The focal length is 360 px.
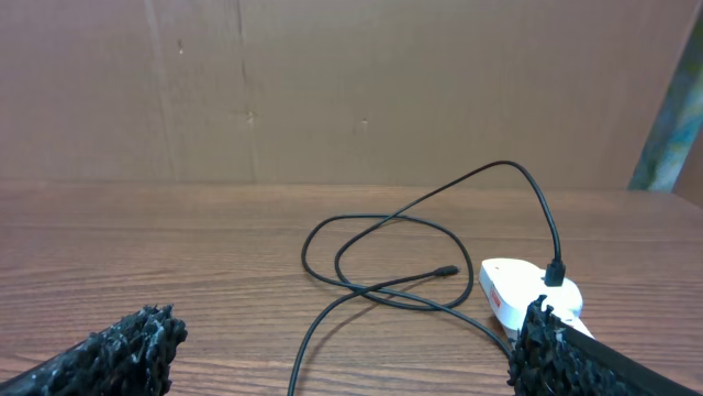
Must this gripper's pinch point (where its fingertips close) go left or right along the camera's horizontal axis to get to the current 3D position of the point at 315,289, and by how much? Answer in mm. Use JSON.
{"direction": "left", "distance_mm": 35}

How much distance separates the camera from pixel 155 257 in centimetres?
43.5

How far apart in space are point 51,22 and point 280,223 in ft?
1.56

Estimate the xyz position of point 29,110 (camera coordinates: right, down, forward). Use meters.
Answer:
(-0.545, -0.146, 0.603)

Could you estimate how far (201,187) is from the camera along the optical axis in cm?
62.2

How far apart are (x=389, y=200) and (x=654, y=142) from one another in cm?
46.1

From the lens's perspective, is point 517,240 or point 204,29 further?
point 204,29

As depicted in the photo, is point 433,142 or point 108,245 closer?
point 108,245

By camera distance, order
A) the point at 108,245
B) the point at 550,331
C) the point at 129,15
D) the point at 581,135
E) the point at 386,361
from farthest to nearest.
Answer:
the point at 581,135, the point at 129,15, the point at 108,245, the point at 386,361, the point at 550,331

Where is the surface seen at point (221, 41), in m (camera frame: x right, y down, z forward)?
(-0.197, -0.241, 0.551)

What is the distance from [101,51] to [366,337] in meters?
0.59

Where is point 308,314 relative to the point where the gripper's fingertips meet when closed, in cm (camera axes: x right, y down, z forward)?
(-3.9, 8.1, 25.7)

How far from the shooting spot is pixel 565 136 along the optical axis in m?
0.60

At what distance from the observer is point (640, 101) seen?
22.39 inches

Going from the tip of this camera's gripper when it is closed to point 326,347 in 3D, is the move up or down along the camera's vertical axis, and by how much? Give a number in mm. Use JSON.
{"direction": "down", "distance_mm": 99}

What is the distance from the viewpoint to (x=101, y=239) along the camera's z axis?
473 millimetres

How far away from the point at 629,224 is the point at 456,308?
0.35m

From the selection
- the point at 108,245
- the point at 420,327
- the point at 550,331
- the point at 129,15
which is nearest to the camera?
the point at 550,331

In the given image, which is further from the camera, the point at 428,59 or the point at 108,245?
the point at 428,59

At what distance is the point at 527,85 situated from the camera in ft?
1.85

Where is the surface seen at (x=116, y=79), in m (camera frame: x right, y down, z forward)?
(-0.379, -0.191, 0.578)

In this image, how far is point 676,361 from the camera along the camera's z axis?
12.04 inches

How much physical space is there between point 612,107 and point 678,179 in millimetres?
192

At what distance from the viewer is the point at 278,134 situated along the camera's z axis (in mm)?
609

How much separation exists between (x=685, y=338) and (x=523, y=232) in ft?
0.65

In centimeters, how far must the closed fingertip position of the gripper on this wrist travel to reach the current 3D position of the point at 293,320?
26.8

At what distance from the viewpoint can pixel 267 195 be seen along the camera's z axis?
596 millimetres
